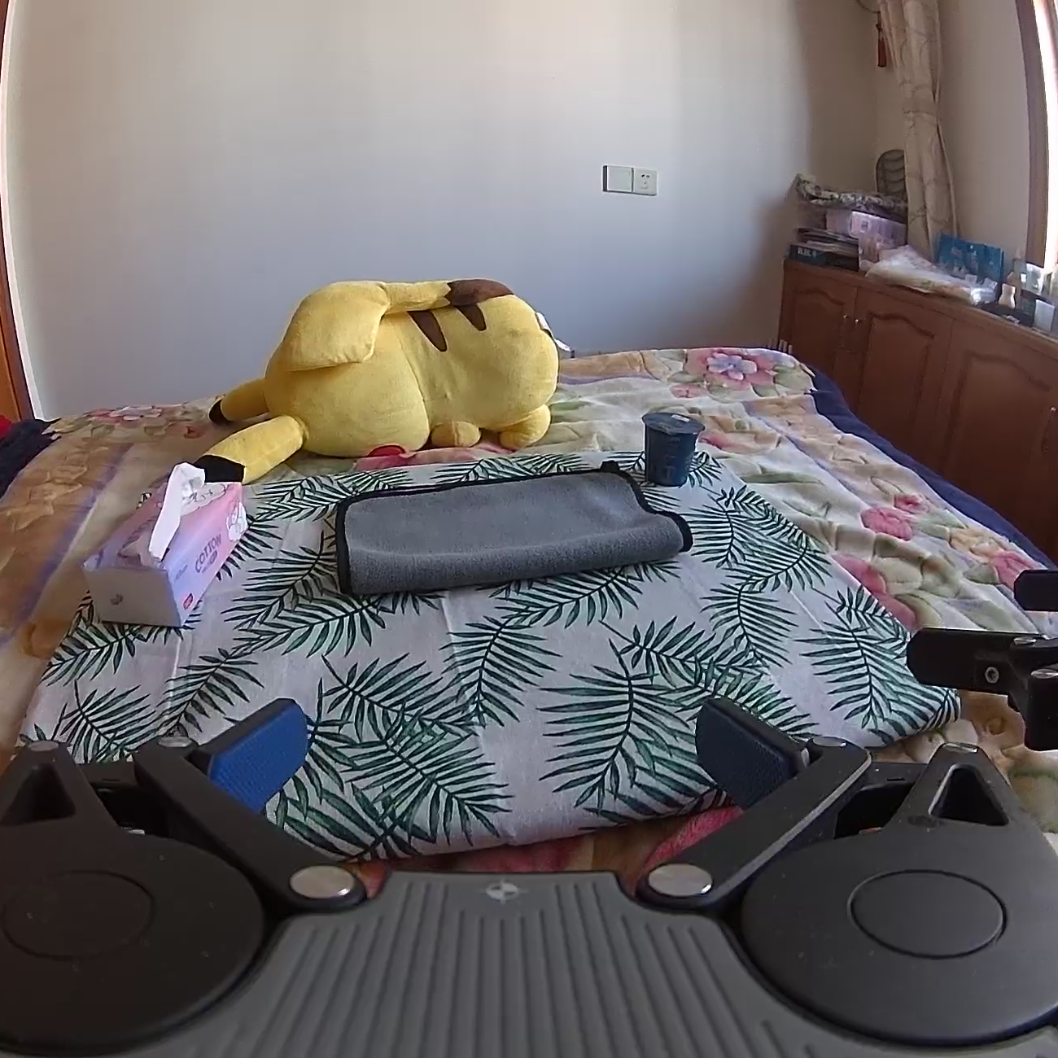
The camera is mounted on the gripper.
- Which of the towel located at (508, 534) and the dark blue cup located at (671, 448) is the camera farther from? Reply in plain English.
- The dark blue cup, by depth.
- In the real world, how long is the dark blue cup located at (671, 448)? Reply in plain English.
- Somewhere around 81 millimetres.
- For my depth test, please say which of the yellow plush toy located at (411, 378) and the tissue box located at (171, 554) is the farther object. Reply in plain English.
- The yellow plush toy is deeper.
